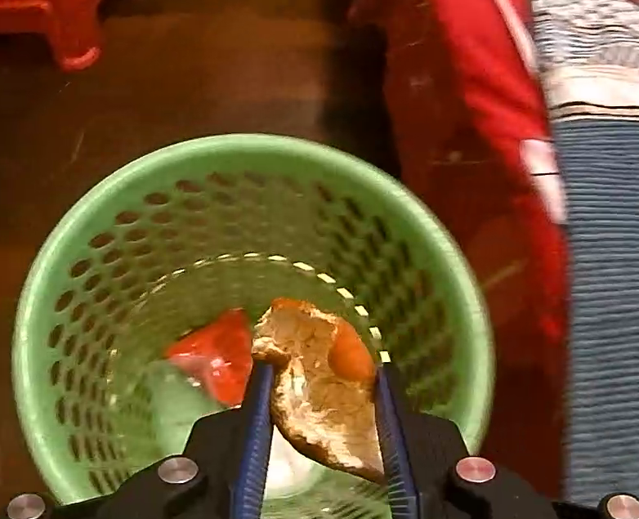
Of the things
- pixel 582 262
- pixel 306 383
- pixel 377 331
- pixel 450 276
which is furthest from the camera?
pixel 377 331

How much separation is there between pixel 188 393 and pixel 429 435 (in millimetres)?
397

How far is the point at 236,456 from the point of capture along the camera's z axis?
0.277 feet

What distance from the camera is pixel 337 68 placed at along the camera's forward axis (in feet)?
3.28

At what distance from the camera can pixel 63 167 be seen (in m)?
0.79

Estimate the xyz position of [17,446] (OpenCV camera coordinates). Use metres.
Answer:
(-0.408, 0.255, 0.560)

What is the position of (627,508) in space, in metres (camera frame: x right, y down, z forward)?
(0.050, 0.040, 0.063)

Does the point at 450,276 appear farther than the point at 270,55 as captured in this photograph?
No

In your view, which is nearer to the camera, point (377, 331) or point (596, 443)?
point (596, 443)

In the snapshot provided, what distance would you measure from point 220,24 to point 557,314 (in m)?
1.04

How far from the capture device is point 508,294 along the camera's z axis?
0.29 metres

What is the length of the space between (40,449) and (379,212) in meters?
0.24

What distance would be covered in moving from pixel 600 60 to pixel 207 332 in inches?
15.99

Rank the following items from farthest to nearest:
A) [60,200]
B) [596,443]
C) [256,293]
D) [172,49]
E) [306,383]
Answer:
[172,49]
[60,200]
[256,293]
[596,443]
[306,383]

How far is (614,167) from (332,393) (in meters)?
0.22

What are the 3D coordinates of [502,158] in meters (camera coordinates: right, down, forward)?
(0.110, -0.060, 0.285)

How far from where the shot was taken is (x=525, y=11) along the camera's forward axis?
332 mm

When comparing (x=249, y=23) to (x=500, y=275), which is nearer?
(x=500, y=275)

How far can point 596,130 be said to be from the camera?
26.0cm

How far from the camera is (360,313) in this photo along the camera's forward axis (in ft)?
1.40

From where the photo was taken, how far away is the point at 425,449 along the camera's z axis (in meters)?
0.09

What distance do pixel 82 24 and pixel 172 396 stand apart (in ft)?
2.65

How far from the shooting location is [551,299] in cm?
23.3
